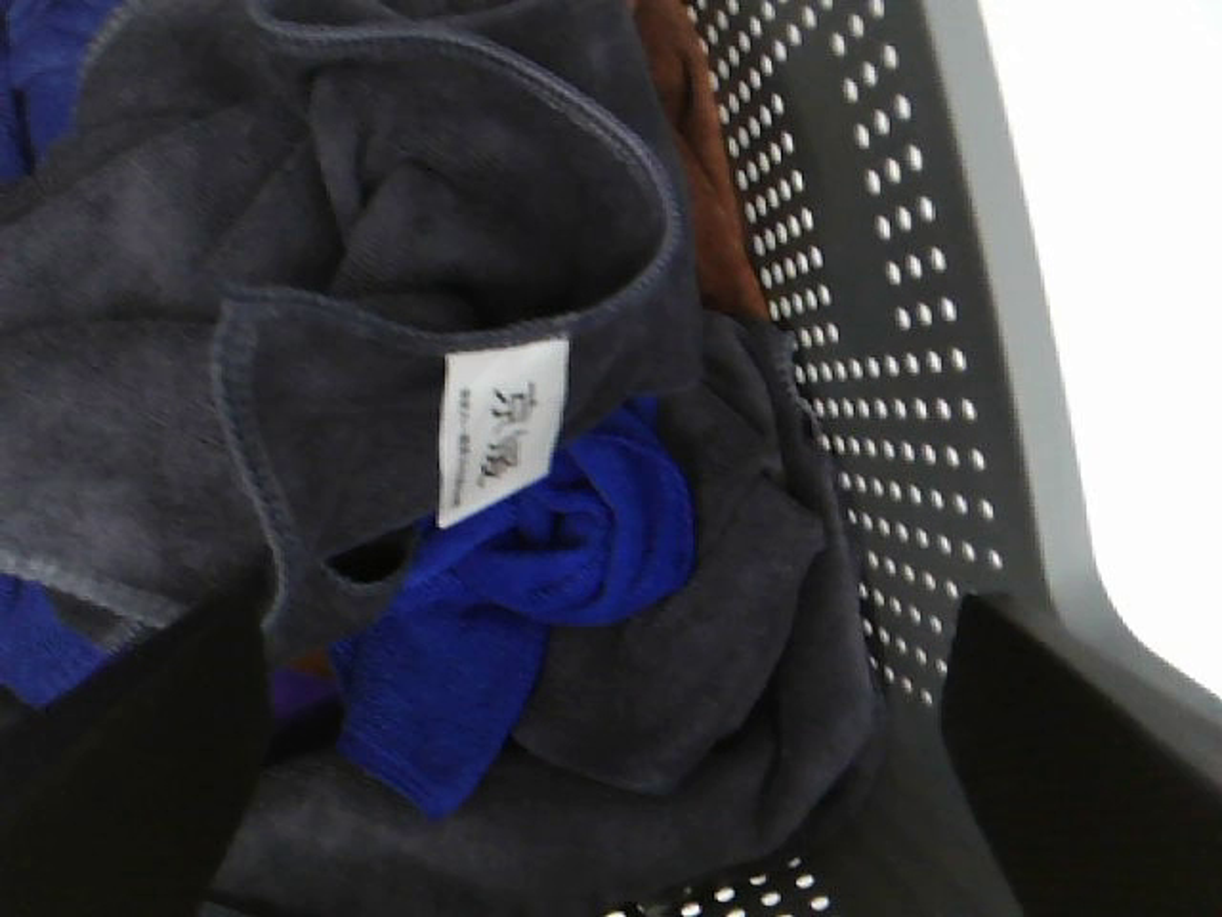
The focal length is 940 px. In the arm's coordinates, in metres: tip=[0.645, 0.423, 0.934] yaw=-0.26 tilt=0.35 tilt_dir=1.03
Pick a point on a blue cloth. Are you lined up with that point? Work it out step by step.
Blue cloth: at (514, 593)
Where the gripper would land: (546, 518)
Offset right in the picture: about -0.009 m
Offset up in the picture: about -0.020 m
Picture right, in the arm's axes = (cos(yaw), sin(yaw)) = (cos(-0.26), sin(-0.26)) = (0.966, -0.257)
Picture up, in the arm's axes = (-sin(yaw), cos(yaw)) = (0.257, 0.966)
Move = offset right * picture right + offset up * picture up = -0.009 * (0.966, -0.257) + (-0.020) * (0.257, 0.966) = (-0.014, -0.017) m
Target = tip + move = (0.645, 0.423) + (-0.014, -0.017) = (0.631, 0.406) m
Distance to move = sqrt((-0.014)^2 + (-0.017)^2) = 0.022 m
Lined up (within 0.02 m)? 0.022 >= 0.02, so no
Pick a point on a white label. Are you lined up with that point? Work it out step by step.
White label: at (503, 425)
Where the gripper would land: (546, 518)
Offset right in the picture: about -0.014 m
Offset up in the picture: about 0.028 m
Picture right, in the arm's axes = (cos(yaw), sin(yaw)) = (cos(-0.26), sin(-0.26)) = (0.966, -0.257)
Picture up, in the arm's axes = (-sin(yaw), cos(yaw)) = (0.257, 0.966)
Move = offset right * picture right + offset up * picture up = -0.014 * (0.966, -0.257) + 0.028 * (0.257, 0.966) = (-0.006, 0.031) m
Target = tip + move = (0.645, 0.423) + (-0.006, 0.031) = (0.639, 0.454) m
Distance to move = sqrt((-0.006)^2 + 0.031^2) = 0.032 m
Lined up (within 0.02 m)? 0.032 >= 0.02, so no
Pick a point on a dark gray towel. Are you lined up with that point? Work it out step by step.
Dark gray towel: at (380, 209)
Where the gripper would land: (546, 518)
Offset right in the picture: about -0.040 m
Offset up in the picture: about 0.074 m
Picture right, in the arm's axes = (cos(yaw), sin(yaw)) = (cos(-0.26), sin(-0.26)) = (0.966, -0.257)
Picture up, in the arm's axes = (-sin(yaw), cos(yaw)) = (0.257, 0.966)
Move = offset right * picture right + offset up * picture up = -0.040 * (0.966, -0.257) + 0.074 * (0.257, 0.966) = (-0.020, 0.082) m
Target = tip + move = (0.645, 0.423) + (-0.020, 0.082) = (0.625, 0.505) m
Distance to move = sqrt((-0.020)^2 + 0.082^2) = 0.084 m
Lined up (within 0.02 m)? 0.084 >= 0.02, so no
